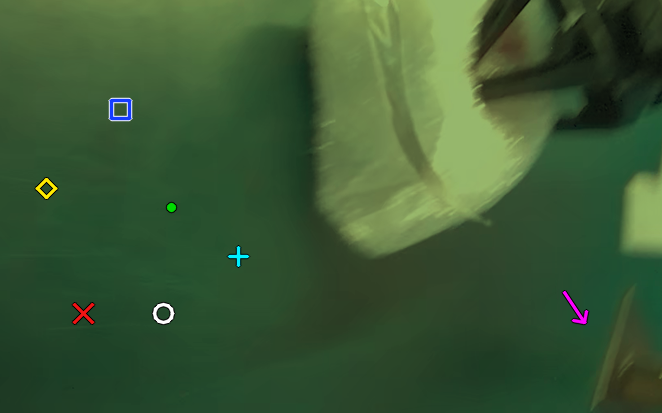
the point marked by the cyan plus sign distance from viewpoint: 26 centimetres
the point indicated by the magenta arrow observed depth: 50 centimetres
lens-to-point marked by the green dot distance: 24 centimetres
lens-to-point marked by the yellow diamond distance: 21 centimetres
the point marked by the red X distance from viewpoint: 22 centimetres
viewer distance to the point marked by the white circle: 24 centimetres
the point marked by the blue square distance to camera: 23 centimetres
